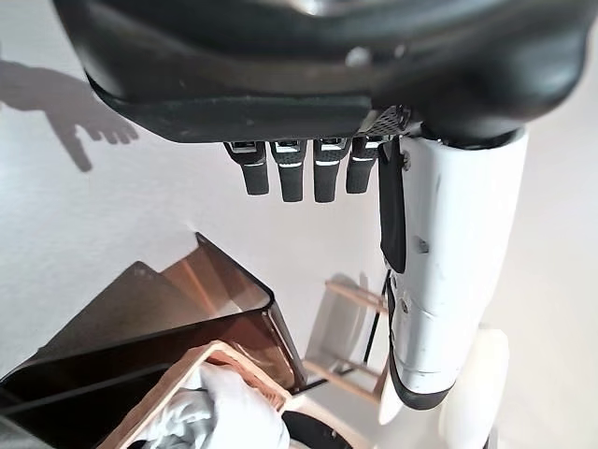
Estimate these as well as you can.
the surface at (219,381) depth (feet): 1.5
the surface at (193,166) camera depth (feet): 2.4
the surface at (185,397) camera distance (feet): 1.4
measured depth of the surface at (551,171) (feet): 4.5
